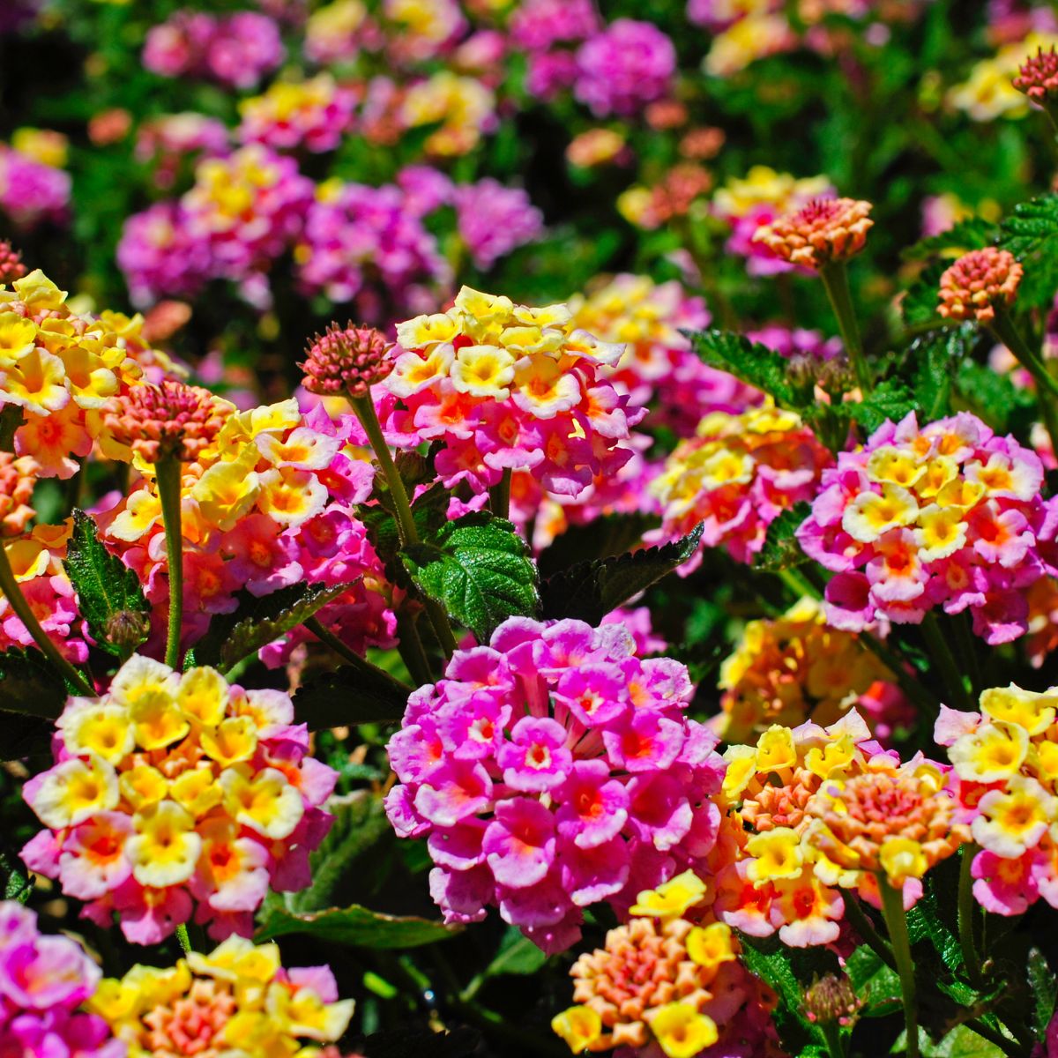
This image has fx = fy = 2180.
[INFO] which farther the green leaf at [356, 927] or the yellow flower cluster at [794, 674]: the yellow flower cluster
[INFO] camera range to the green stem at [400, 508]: 26 cm
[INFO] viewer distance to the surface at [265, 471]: 26 cm
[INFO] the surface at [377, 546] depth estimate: 27 cm
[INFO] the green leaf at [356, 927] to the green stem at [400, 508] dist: 5 cm
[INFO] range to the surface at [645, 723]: 24 cm
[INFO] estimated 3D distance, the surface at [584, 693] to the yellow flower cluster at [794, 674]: 8 cm
